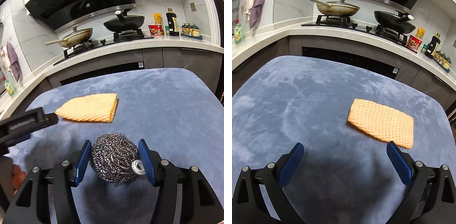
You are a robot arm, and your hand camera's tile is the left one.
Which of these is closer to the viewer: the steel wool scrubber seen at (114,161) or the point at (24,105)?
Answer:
The steel wool scrubber seen at (114,161)
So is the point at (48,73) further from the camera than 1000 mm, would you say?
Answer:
No
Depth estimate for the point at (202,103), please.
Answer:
165 mm
